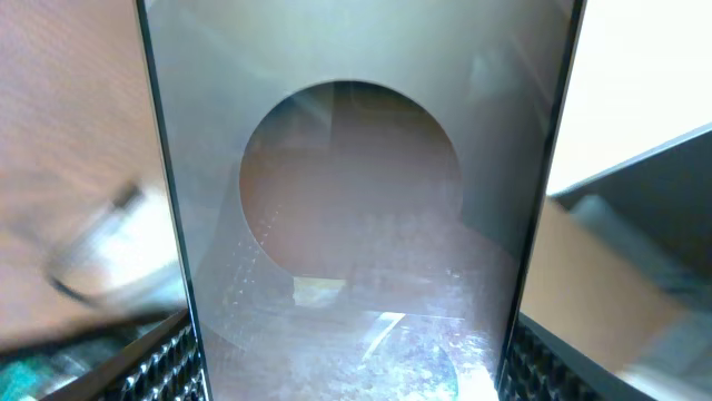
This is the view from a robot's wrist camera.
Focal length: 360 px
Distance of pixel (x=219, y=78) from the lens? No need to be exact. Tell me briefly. The camera is 0.07 m from pixel (x=219, y=78).
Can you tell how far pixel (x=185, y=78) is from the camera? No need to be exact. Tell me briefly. Somewhere near 0.07 m.
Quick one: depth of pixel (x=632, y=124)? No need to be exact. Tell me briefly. Depth: 0.59 m.
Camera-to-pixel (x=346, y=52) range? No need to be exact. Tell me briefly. I'd estimate 0.07 m.
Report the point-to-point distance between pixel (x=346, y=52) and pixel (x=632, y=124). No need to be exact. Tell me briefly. Best guess: 0.69 m.
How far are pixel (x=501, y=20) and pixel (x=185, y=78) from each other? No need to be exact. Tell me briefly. The distance is about 0.06 m.
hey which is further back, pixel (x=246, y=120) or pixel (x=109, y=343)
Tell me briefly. Pixel (x=109, y=343) lies farther out.
